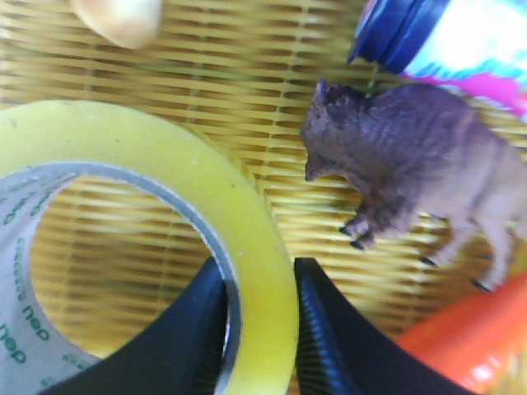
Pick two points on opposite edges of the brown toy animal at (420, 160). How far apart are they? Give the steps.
Real size ≈ 5.4 cm
Opposite edges: (397, 235), (444, 89)
Apparent size = √((444 − 397)² + (235 − 89)²) = 153 px
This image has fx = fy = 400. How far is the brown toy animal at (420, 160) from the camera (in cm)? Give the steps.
Distance = focal length × real size / apparent size = 400 × 5.4 / 153 = 14.1 cm
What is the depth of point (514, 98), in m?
0.131
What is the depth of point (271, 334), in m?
0.095
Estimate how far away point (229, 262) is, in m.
0.093
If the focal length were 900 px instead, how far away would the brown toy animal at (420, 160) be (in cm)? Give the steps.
Distance = focal length × real size / apparent size = 900 × 5.4 / 153 = 31.8 cm
